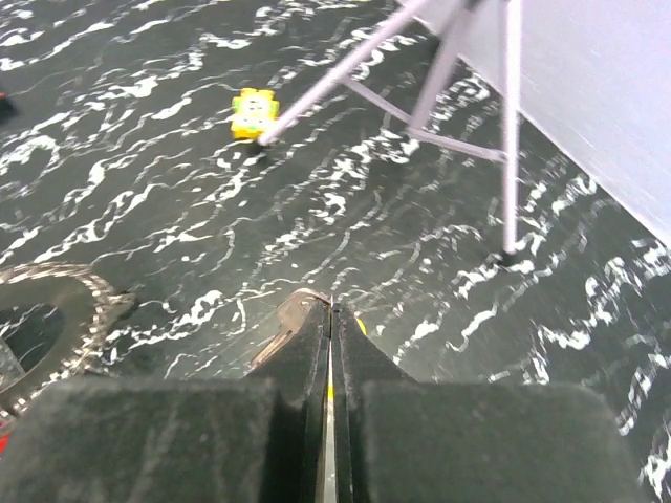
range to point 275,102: 544 millimetres
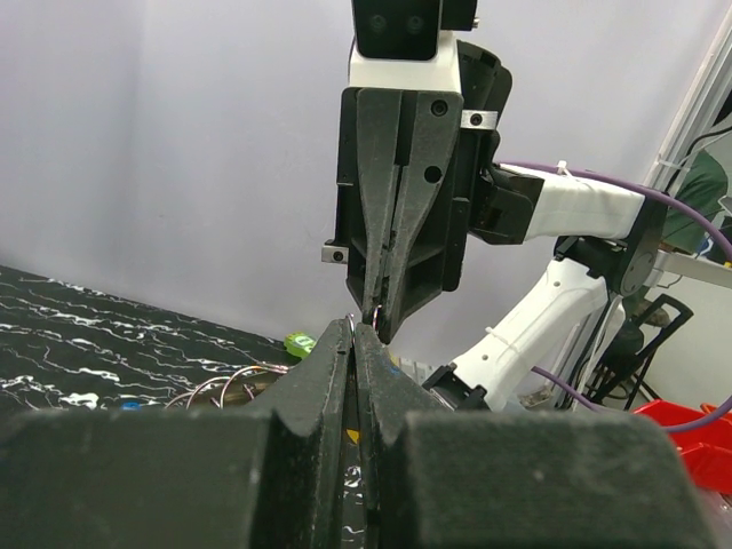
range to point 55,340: 611 millimetres
